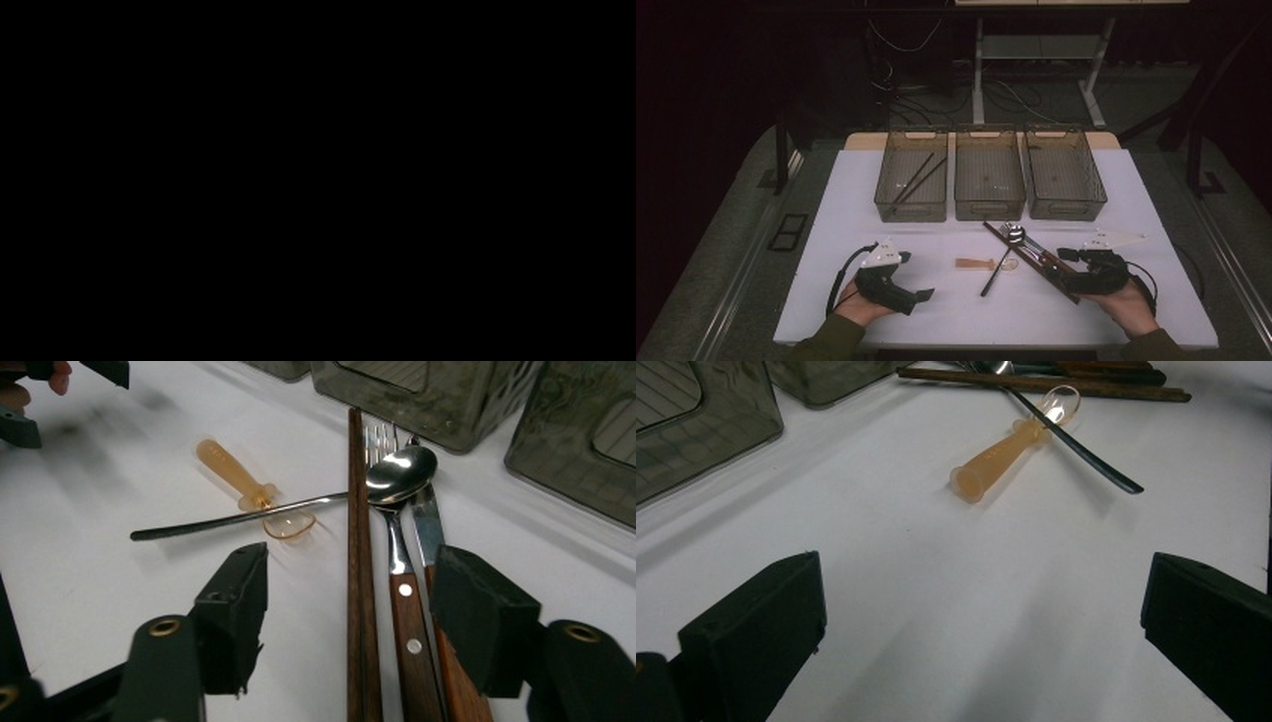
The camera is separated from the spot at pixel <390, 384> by 0.215 meters.
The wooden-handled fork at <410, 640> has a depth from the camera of 0.139 meters.
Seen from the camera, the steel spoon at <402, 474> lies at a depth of 0.188 meters.
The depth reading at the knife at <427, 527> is 0.177 meters.
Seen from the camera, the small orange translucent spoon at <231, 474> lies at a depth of 0.220 meters.
